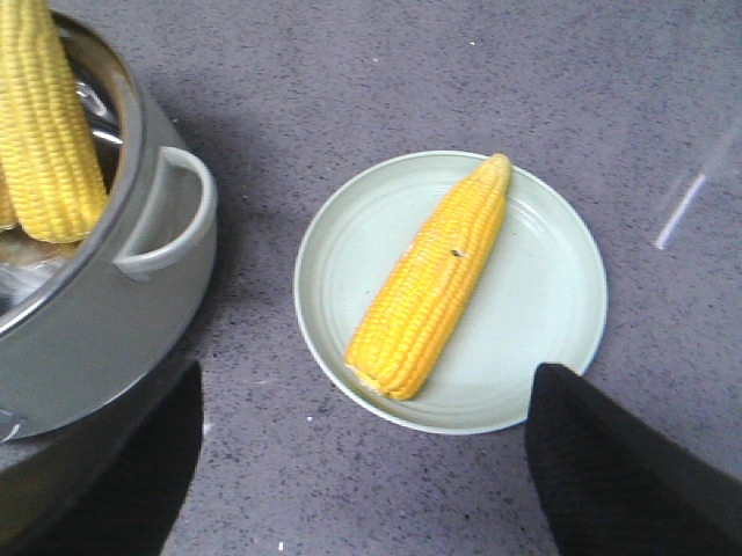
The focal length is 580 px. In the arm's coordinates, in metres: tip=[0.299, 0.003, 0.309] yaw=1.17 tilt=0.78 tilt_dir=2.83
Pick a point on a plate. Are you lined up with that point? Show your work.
Plate: pixel (537, 307)
Where the gripper would land, going straight down: (397, 473)
Error right in the picture ≈ 0.090 m
Error up in the picture ≈ 0.100 m
Picture right, in the arm's axes = (cos(yaw), sin(yaw)) = (cos(1.17), sin(1.17)) = (0.390, 0.921)
Picture up, in the arm's axes = (-sin(yaw), cos(yaw)) = (-0.921, 0.390)
Move = error right · picture right + error up · picture up = 0.090 · (0.390, 0.921) + 0.100 · (-0.921, 0.390) = (-0.057, 0.122) m
New position = tip + move = (0.299, 0.003) + (-0.057, 0.122) = (0.242, 0.125) m
Distance to move = √((-0.057)² + 0.122²) = 0.135 m
Lined up (within 0.02 m)? 0.135 ≥ 0.02, so no
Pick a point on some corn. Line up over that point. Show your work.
Corn: pixel (406, 329)
Where the gripper would land, going straight down: (397, 473)
Error right in the picture ≈ 0.006 m
Error up in the picture ≈ 0.074 m
Picture right, in the arm's axes = (cos(yaw), sin(yaw)) = (cos(1.17), sin(1.17)) = (0.390, 0.921)
Picture up, in the arm's axes = (-sin(yaw), cos(yaw)) = (-0.921, 0.390)
Move = error right · picture right + error up · picture up = 0.006 · (0.390, 0.921) + 0.074 · (-0.921, 0.390) = (-0.066, 0.034) m
New position = tip + move = (0.299, 0.003) + (-0.066, 0.034) = (0.233, 0.037) m
Distance to move = √((-0.066)² + 0.034²) = 0.074 m
Lined up to begin with (within 0.02 m)? 0.074 ≥ 0.02, so no
